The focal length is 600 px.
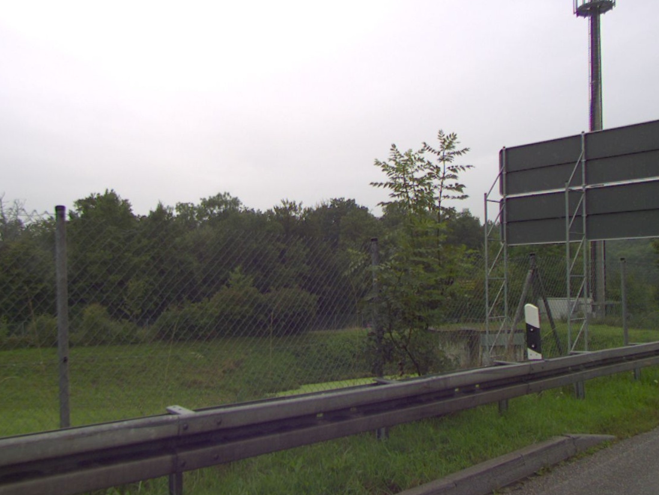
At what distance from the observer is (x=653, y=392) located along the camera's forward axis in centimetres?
803

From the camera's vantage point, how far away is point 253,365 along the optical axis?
1805 inches

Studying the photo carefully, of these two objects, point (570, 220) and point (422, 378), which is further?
point (422, 378)

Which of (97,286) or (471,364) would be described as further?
(97,286)

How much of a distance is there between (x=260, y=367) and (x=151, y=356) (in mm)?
8566

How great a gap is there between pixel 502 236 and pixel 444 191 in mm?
11664

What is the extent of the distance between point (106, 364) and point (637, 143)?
34.6 metres

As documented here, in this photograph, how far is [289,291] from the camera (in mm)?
52986

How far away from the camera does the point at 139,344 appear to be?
43.6 meters

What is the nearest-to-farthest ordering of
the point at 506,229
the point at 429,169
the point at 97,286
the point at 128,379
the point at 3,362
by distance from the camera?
the point at 429,169, the point at 506,229, the point at 3,362, the point at 128,379, the point at 97,286

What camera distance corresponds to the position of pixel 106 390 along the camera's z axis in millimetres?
36899

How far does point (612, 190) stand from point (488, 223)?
113 inches

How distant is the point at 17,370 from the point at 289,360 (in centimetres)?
2082

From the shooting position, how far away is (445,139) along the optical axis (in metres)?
5.55

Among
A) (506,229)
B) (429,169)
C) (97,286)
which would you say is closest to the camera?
(429,169)

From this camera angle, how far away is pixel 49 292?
2233 inches

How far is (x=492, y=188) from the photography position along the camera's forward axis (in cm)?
1629

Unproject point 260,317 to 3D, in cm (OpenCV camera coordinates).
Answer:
(-597, 576, 5038)

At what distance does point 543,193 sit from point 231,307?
120 feet

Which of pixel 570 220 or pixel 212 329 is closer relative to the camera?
pixel 570 220

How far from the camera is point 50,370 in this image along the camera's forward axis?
120 ft

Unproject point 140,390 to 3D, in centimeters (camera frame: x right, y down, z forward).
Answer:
(-1252, 910, 3807)

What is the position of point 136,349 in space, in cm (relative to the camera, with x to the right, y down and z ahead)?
(-1436, 725, 4272)
